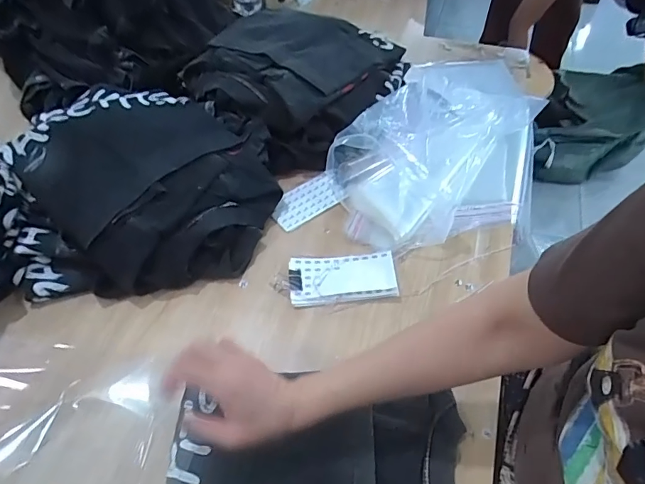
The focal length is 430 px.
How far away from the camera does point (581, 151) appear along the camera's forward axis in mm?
1658

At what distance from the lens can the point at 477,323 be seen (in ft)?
1.176

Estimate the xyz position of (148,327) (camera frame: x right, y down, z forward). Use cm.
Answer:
(-21.9, 11.0, 55.0)

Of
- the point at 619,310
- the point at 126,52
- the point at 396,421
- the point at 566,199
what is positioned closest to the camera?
the point at 619,310

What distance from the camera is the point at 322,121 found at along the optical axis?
27.59 inches

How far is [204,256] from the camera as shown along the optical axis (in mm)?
574

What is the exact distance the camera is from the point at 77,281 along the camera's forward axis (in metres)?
0.576

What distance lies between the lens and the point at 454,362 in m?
0.368

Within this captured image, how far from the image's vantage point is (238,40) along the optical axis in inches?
30.84

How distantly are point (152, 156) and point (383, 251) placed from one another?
1.108ft

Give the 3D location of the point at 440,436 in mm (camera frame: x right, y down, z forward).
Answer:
(127, 210, 446)

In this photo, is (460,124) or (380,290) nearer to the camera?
(380,290)

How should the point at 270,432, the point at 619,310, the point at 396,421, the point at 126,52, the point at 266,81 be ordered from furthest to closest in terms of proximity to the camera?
the point at 126,52 > the point at 266,81 > the point at 396,421 > the point at 270,432 > the point at 619,310

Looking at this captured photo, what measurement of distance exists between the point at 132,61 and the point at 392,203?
0.533m

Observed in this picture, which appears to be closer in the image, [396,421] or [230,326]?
[396,421]

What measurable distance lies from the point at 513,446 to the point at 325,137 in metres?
0.503

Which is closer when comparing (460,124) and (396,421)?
(396,421)

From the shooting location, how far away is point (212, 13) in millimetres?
903

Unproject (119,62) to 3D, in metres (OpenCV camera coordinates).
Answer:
(-0.346, -0.305, 0.792)

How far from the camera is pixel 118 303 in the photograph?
57.7 cm

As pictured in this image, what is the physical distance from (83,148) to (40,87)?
0.264m

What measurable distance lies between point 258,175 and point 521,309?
16.93 inches

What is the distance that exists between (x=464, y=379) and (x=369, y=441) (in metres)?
0.134
